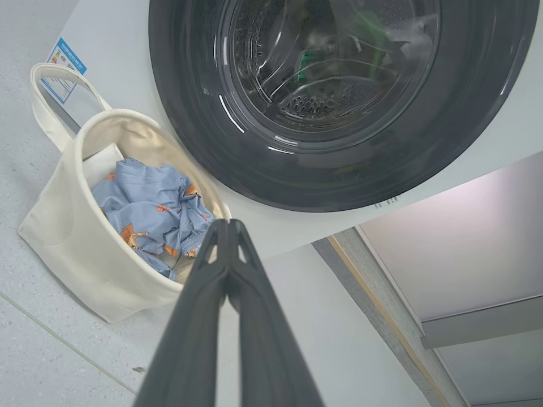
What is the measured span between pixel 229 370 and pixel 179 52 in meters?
0.643

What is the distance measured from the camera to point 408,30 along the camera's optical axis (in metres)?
0.381

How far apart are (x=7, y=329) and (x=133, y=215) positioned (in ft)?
0.770

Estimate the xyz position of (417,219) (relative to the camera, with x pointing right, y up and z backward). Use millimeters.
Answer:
(825, -94, -1697)

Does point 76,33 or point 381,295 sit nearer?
point 76,33

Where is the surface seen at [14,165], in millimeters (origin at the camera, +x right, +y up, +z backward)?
(-445, 65, -423)

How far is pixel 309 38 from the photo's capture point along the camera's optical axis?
0.427 metres

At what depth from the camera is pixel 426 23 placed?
0.370 metres

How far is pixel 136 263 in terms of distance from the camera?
12.78 inches

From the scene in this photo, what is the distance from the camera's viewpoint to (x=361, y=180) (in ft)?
1.532

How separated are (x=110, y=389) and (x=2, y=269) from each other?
25.4 centimetres

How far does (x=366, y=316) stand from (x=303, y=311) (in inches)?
28.15

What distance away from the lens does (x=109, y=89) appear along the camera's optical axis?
1.579ft

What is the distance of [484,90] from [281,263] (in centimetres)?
84.4

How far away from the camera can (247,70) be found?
0.463 meters

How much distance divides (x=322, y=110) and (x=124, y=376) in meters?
0.562

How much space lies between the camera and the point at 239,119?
1.585ft

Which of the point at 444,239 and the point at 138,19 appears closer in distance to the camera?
the point at 138,19

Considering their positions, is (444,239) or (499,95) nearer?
(499,95)

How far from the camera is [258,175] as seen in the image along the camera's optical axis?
49.5cm

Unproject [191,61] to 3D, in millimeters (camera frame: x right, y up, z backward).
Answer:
(-124, 222, -418)
